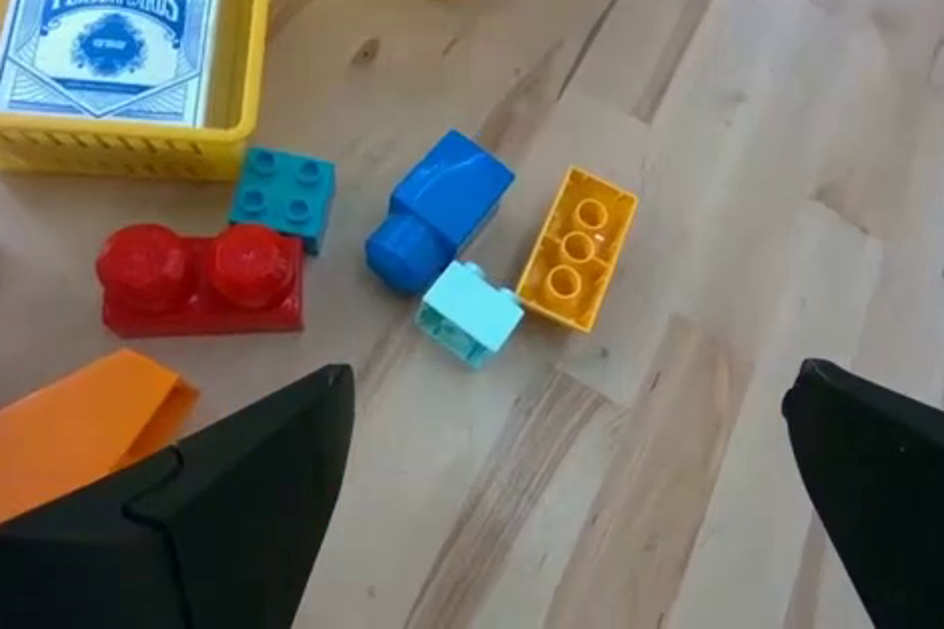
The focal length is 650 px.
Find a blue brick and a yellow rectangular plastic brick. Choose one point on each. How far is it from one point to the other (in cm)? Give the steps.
Blue brick: at (285, 195), depth ≈ 23.7 cm
Yellow rectangular plastic brick: at (578, 247), depth ≈ 25.9 cm
Offset in the image plane ≈ 11.0 cm
Depth offset = 25.9 - 23.7 = 2.2 cm
Straight-line distance = √(offset in the image plane² + depth offset²) = √(11.0² + 2.2²) = 11.2 cm
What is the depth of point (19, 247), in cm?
22.9
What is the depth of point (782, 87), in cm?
33.8
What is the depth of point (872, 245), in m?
0.317
